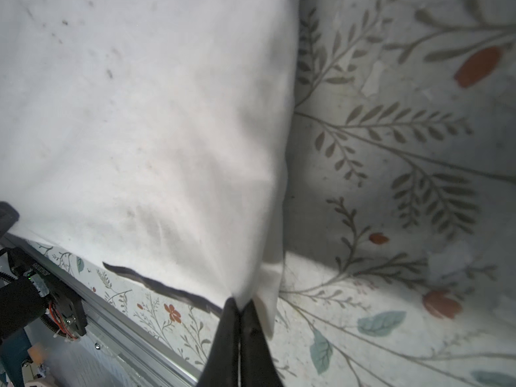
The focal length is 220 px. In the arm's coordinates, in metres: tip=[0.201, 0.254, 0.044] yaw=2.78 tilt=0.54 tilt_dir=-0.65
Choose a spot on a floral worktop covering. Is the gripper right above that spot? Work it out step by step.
Floral worktop covering: at (425, 288)
Going straight down, the gripper lands at: (270, 263)
Offset right in the picture ≈ 0.066 m
Offset up in the picture ≈ 0.013 m (as if seen from straight overhead; perspective puts the point's pixel below the landing spot)
Picture right, in the arm's axes = (cos(yaw), sin(yaw)) = (cos(2.78), sin(2.78)) = (-0.935, 0.354)
Picture up, in the arm's axes = (-sin(yaw), cos(yaw)) = (-0.354, -0.935)
Move = offset right × picture right + offset up × picture up = 0.066 × (-0.935, 0.354) + 0.013 × (-0.354, -0.935) = (-0.066, 0.011) m
Target = tip + move = (0.201, 0.254) + (-0.066, 0.011) = (0.135, 0.265) m
Length of the move = √((-0.066)² + 0.011²) = 0.067 m
Lined up (within 0.02 m)? 0.067 ≥ 0.02, so no
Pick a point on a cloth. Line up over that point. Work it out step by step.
Cloth: at (127, 94)
Going straight down, the gripper lands at: (270, 263)
Offset right in the picture ≈ -0.055 m
Offset up in the picture ≈ 0.082 m
Picture right, in the arm's axes = (cos(yaw), sin(yaw)) = (cos(2.78), sin(2.78)) = (-0.935, 0.354)
Picture up, in the arm's axes = (-sin(yaw), cos(yaw)) = (-0.354, -0.935)
Move = offset right × picture right + offset up × picture up = -0.055 × (-0.935, 0.354) + 0.082 × (-0.354, -0.935) = (0.022, -0.096) m
Target = tip + move = (0.201, 0.254) + (0.022, -0.096) = (0.223, 0.158) m
Length of the move = √(0.022² + (-0.096)²) = 0.098 m
Already lined up (within 0.02 m)? 0.098 ≥ 0.02, so no
